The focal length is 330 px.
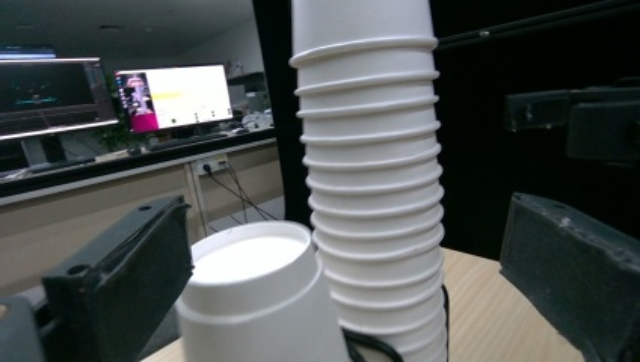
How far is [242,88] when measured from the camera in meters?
4.978

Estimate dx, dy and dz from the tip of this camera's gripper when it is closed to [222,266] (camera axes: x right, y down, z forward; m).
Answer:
(-0.049, 0.027, 0.020)

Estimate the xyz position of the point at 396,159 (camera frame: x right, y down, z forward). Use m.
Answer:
(0.041, -0.012, 0.175)

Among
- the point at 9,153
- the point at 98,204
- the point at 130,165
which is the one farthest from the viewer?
the point at 9,153

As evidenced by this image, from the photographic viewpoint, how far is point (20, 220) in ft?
3.852

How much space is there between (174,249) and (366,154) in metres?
0.117

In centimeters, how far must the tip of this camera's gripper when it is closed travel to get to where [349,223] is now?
7.7

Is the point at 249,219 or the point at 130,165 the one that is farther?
the point at 249,219

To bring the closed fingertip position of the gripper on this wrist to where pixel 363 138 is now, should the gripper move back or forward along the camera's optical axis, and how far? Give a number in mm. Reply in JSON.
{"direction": "forward", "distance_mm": 60}

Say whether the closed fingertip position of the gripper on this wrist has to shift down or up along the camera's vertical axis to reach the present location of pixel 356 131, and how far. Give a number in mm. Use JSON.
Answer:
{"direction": "up", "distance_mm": 34}

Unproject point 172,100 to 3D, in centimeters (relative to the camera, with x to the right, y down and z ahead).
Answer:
(-83.5, -46.0, 185.1)

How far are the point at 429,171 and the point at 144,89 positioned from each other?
6.447ft

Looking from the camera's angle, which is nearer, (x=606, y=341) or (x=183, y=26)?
(x=606, y=341)

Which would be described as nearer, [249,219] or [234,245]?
[234,245]

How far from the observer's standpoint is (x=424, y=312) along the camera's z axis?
19.9cm

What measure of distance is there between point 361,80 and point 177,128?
193.7 centimetres

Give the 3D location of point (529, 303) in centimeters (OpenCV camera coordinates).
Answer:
(24.8, 14.6, 38.5)

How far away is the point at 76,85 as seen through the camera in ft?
5.302

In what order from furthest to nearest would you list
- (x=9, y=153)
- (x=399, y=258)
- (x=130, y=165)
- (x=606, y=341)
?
1. (x=9, y=153)
2. (x=130, y=165)
3. (x=399, y=258)
4. (x=606, y=341)

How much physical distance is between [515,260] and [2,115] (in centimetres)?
201.7

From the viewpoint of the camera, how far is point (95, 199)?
4.418 ft

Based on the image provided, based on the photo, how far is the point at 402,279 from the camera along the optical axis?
189 millimetres

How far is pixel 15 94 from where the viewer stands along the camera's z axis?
1.467m

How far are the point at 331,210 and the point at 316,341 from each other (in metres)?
0.077

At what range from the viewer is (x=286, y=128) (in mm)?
1383

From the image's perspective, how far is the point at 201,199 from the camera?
1628 mm

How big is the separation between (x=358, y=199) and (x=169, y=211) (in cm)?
12.0
